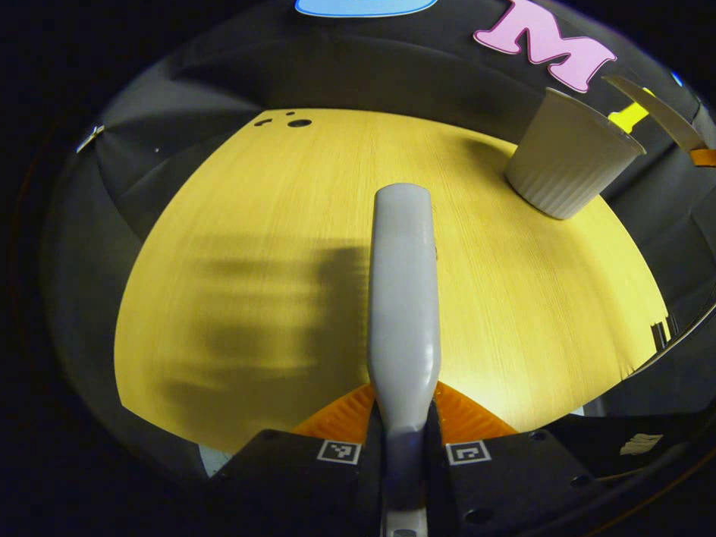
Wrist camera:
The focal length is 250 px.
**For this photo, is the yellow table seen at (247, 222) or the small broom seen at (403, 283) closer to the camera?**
small broom

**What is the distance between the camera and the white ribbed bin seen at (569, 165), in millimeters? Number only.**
242

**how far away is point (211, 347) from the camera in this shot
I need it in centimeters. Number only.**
18

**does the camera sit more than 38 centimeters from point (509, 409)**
No

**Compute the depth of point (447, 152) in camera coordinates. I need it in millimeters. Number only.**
422

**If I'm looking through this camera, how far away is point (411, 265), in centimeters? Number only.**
12

